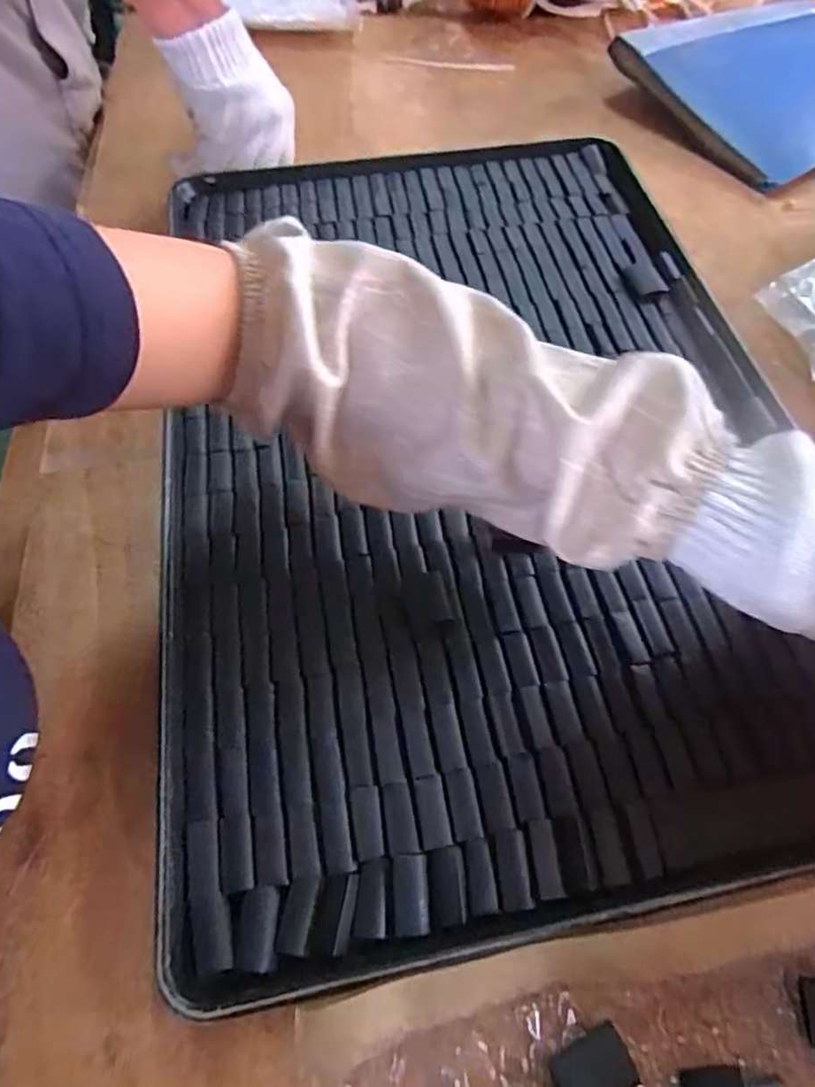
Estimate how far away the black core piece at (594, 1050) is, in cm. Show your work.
Endpoints: (547, 1066), (636, 1067)
Actual span ≈ 3.6 cm
Apparent span = √((636 − 547)² + (1067 − 1066)²) = 89 px
Focal length ≈ 640 px
Distance from the camera = focal length × actual span / apparent span = 640 × 3.6 / 89 = 25.9 cm
